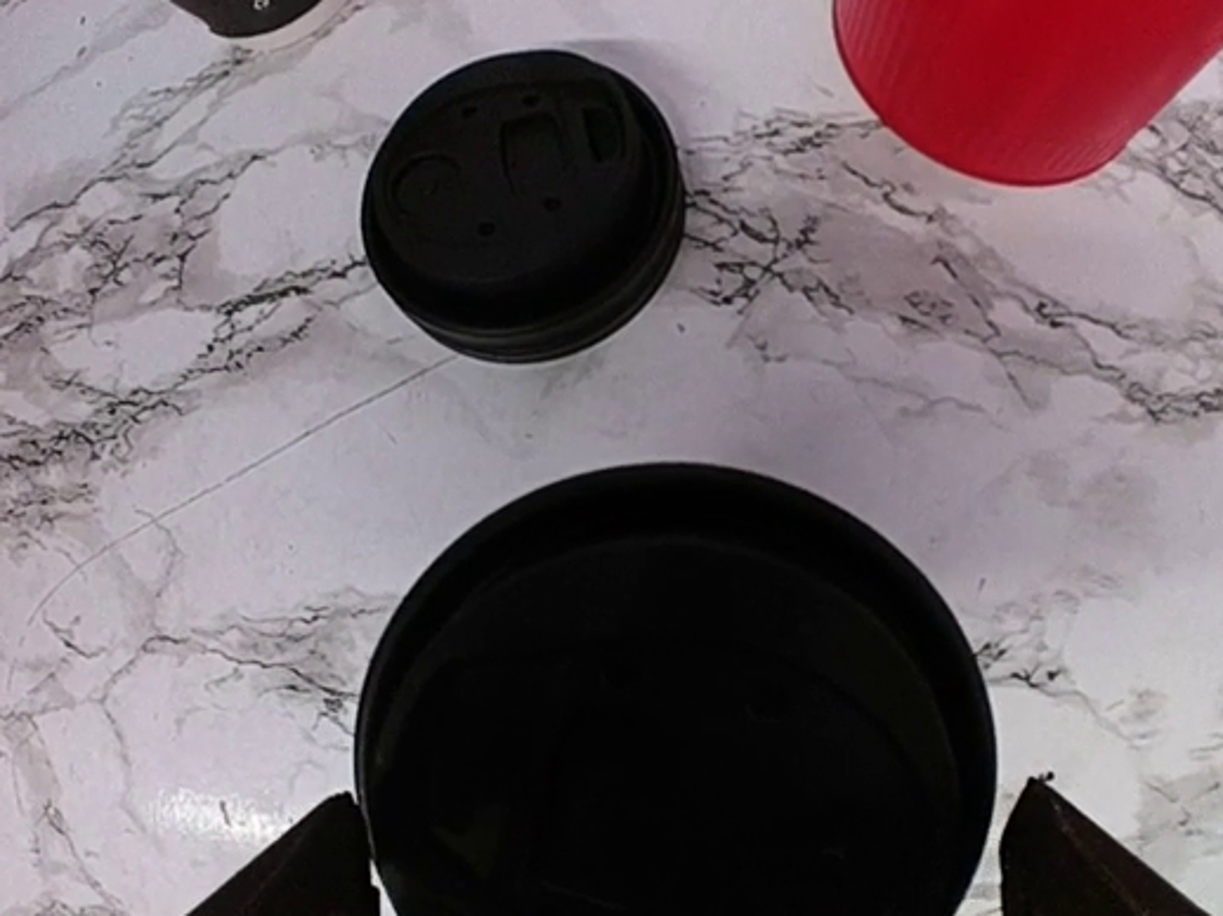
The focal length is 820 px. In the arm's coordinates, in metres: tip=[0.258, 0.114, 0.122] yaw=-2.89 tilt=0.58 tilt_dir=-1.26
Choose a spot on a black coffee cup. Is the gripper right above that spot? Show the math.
Black coffee cup: at (676, 742)
Going straight down, the gripper lands at: (688, 849)
Offset right in the image ~ -0.001 m
Offset up in the image ~ 0.016 m
Image right, in the arm's axes = (cos(yaw), sin(yaw)) = (cos(-2.89), sin(-2.89)) = (-0.969, -0.249)
Image up, in the arm's axes = (-sin(yaw), cos(yaw)) = (0.249, -0.969)
Move = offset right * image right + offset up * image up = -0.001 * (-0.969, -0.249) + 0.016 * (0.249, -0.969) = (0.005, -0.015) m
New position = tip + move = (0.258, 0.114) + (0.005, -0.015) = (0.263, 0.099) m
Distance to move = sqrt(0.005**2 + (-0.015)**2) = 0.016 m
Lined up (within 0.02 m)? 0.016 < 0.02, so yes
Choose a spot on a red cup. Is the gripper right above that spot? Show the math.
Red cup: at (1077, 8)
Going straight down, the gripper lands at: (688, 849)
Offset right in the image ~ 0.079 m
Offset up in the image ~ 0.141 m
Image right, in the arm's axes = (cos(yaw), sin(yaw)) = (cos(-2.89), sin(-2.89)) = (-0.969, -0.249)
Image up, in the arm's axes = (-sin(yaw), cos(yaw)) = (0.249, -0.969)
Move = offset right * image right + offset up * image up = 0.079 * (-0.969, -0.249) + 0.141 * (0.249, -0.969) = (-0.041, -0.156) m
New position = tip + move = (0.258, 0.114) + (-0.041, -0.156) = (0.217, -0.042) m
Distance to move = sqrt((-0.041)**2 + (-0.156)**2) = 0.161 m
Lined up (within 0.02 m)? 0.161 >= 0.02, so no
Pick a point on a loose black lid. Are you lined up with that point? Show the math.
Loose black lid: at (522, 204)
Going straight down, the gripper lands at: (688, 849)
Offset right in the image ~ -0.042 m
Offset up in the image ~ 0.120 m
Image right, in the arm's axes = (cos(yaw), sin(yaw)) = (cos(-2.89), sin(-2.89)) = (-0.969, -0.249)
Image up, in the arm's axes = (-sin(yaw), cos(yaw)) = (0.249, -0.969)
Move = offset right * image right + offset up * image up = -0.042 * (-0.969, -0.249) + 0.120 * (0.249, -0.969) = (0.071, -0.106) m
New position = tip + move = (0.258, 0.114) + (0.071, -0.106) = (0.329, 0.008) m
Distance to move = sqrt(0.071**2 + (-0.106)**2) = 0.128 m
Lined up (within 0.02 m)? 0.128 >= 0.02, so no
